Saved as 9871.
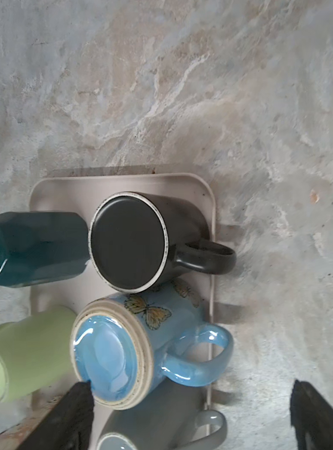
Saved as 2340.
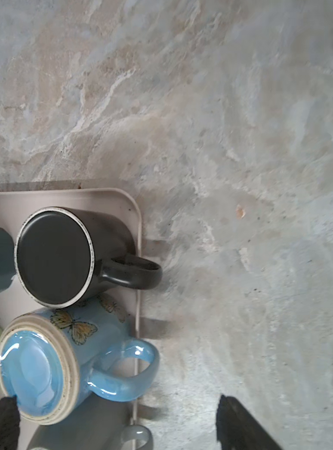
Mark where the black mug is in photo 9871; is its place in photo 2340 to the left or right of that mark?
Left.
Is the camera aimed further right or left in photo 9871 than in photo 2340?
Left.
